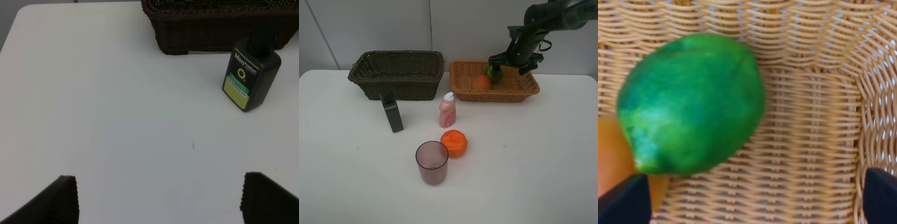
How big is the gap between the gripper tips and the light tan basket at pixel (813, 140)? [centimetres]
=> 10.4 centimeters from the fingertips.
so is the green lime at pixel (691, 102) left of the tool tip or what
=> Yes
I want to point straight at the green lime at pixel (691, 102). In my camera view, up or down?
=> Go up to aim at the green lime at pixel (691, 102).
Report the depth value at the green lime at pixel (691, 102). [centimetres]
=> Depth: 13.5 centimeters.
